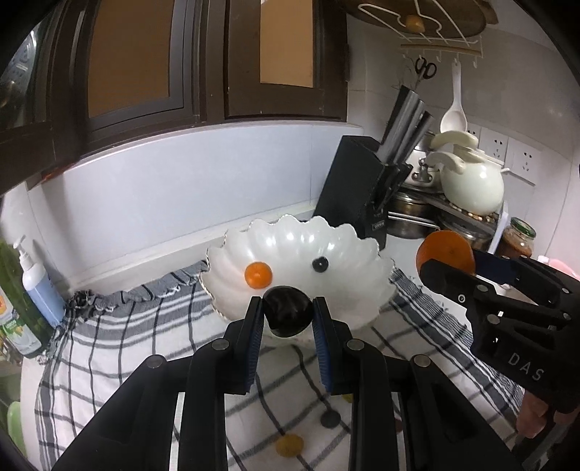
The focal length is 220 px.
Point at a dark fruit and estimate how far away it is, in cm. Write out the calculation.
Position in the image: (289, 311)
Edge pixels: (280, 286), (297, 334)
Size in pixels = sqrt((297 - 280)**2 + (334 - 286)**2) = 51 px
Actual size ~ 2.8 cm
Distance = focal length * actual size / size in pixels = 220 * 2.8 / 51 = 12.1 cm
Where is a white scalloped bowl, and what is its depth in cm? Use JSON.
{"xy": [355, 285], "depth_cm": 34.6}
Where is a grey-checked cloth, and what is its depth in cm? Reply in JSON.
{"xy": [168, 317], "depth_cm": 30.1}
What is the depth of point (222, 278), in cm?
33.1
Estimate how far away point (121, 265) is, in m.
0.33
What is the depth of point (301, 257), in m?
0.42
